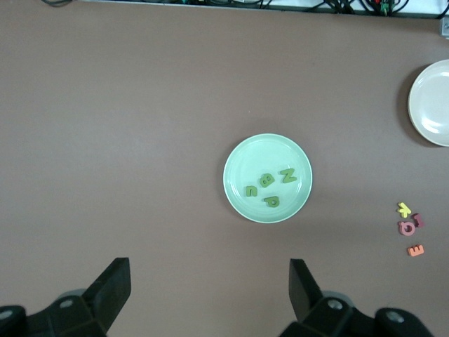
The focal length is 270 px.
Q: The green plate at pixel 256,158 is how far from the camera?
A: 62.5 cm
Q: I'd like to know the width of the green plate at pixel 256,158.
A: 20.0 cm
